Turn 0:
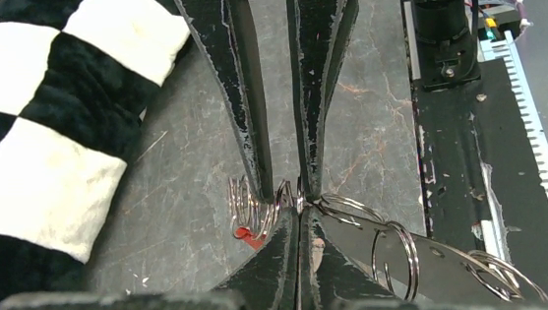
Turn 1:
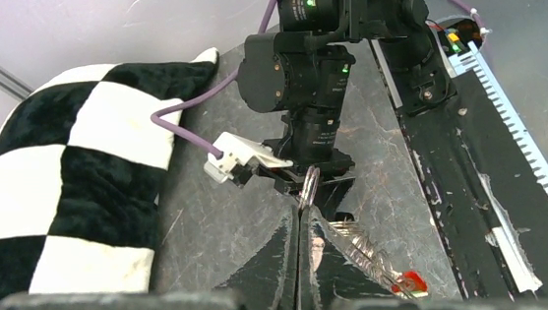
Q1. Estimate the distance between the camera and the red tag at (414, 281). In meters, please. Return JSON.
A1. {"estimate_m": 0.438}

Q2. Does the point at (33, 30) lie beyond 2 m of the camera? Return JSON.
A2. {"estimate": false}

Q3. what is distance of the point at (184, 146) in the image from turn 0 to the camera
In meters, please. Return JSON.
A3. {"estimate_m": 0.631}

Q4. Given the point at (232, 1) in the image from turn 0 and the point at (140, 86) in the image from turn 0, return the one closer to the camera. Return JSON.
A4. {"estimate": "point at (232, 1) in the image from turn 0"}

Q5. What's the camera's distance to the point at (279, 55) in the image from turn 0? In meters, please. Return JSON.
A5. {"estimate_m": 0.679}

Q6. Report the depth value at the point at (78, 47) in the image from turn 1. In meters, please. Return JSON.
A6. {"estimate_m": 0.911}

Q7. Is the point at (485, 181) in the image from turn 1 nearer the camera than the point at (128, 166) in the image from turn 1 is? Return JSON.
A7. {"estimate": true}

